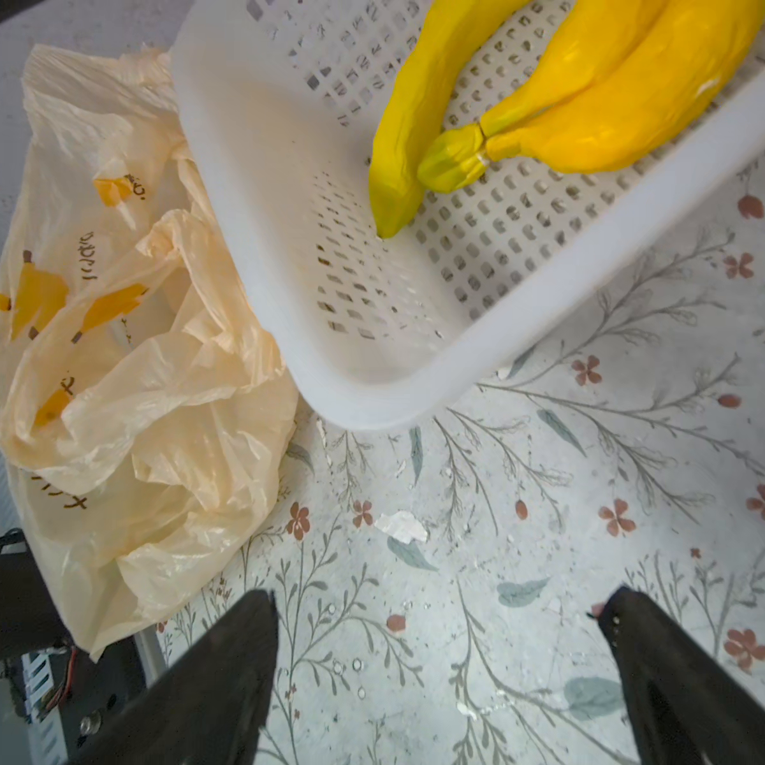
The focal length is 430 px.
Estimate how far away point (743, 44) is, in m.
0.166
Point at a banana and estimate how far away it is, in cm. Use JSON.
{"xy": [605, 27], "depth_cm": 17.5}
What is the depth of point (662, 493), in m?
0.180
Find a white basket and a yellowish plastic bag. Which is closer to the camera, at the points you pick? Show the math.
White basket: at (457, 264), depth ≈ 24.7 cm
Yellowish plastic bag: at (134, 402), depth ≈ 20.3 cm
Compare the depths: 20.3 < 24.7
Closer to the camera: yellowish plastic bag
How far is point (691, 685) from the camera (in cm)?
6.9
